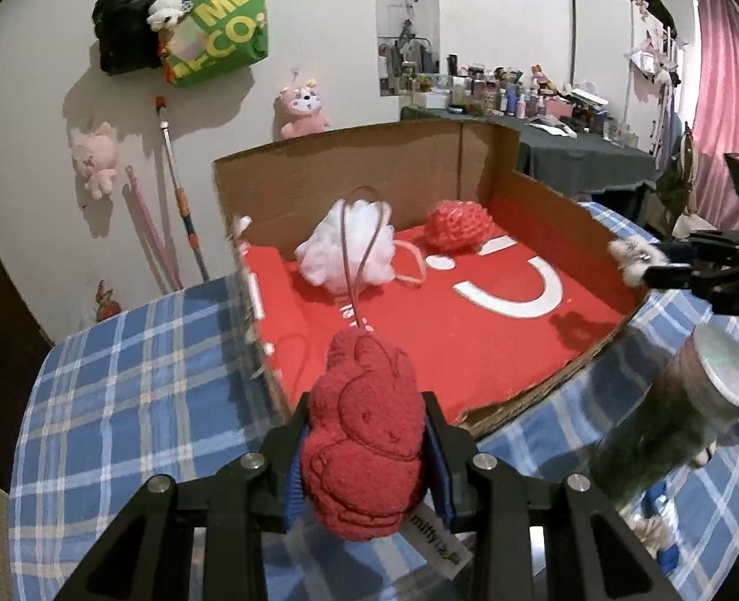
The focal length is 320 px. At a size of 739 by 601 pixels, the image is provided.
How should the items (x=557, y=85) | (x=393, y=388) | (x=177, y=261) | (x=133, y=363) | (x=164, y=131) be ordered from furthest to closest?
(x=557, y=85) > (x=177, y=261) > (x=164, y=131) > (x=133, y=363) > (x=393, y=388)

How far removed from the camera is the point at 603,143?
3.245 ft

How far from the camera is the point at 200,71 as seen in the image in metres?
0.671

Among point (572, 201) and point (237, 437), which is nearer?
point (237, 437)

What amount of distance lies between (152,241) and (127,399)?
3.549 feet

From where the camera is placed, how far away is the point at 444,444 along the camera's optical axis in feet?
0.275

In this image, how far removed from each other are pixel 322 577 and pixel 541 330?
0.856ft

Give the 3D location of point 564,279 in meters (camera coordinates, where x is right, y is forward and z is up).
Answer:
(0.224, 0.321, 0.026)

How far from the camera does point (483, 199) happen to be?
1.387 ft

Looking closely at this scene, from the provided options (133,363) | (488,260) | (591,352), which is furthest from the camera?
(488,260)

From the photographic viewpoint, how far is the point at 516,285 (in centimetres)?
31.5

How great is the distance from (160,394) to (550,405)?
1.028 feet

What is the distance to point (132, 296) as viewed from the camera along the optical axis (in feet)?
3.657

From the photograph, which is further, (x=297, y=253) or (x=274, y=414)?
(x=297, y=253)

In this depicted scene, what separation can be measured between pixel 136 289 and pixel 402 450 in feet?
4.712

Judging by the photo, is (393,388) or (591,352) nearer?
(393,388)

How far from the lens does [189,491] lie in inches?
2.46

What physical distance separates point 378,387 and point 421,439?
0.068ft

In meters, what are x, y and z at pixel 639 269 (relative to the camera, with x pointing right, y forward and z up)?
(0.213, 0.188, 0.028)

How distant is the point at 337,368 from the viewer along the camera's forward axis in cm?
10.1

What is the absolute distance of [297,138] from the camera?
0.276 metres

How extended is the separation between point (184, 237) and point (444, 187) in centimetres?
109.8

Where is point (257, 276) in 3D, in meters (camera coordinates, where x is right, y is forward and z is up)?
(-0.101, 0.280, 0.023)
